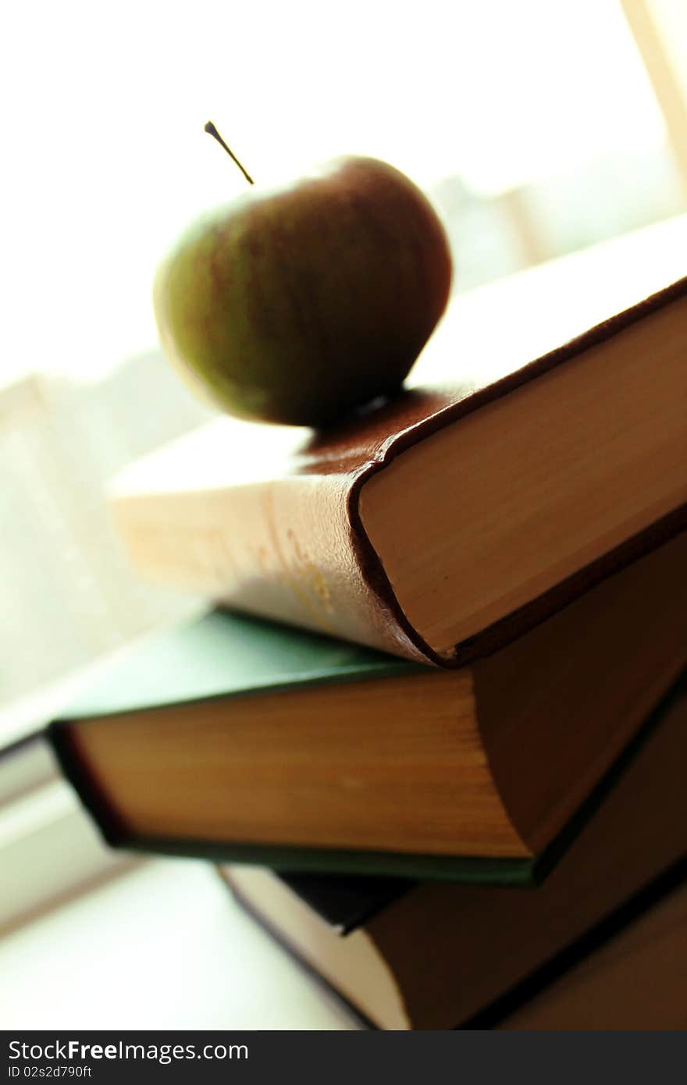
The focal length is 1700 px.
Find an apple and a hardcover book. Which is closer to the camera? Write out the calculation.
Apple: at (305, 292), depth: about 40.7 cm
Hardcover book: at (450, 472), depth: about 36.6 cm
Compare the depths: 36.6 < 40.7
Answer: hardcover book
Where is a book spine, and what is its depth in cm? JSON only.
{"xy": [269, 554], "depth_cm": 42.0}
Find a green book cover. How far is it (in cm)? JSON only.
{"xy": [261, 670], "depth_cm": 44.1}
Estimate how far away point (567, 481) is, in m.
0.378
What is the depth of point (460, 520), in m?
0.368
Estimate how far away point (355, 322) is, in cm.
41.2
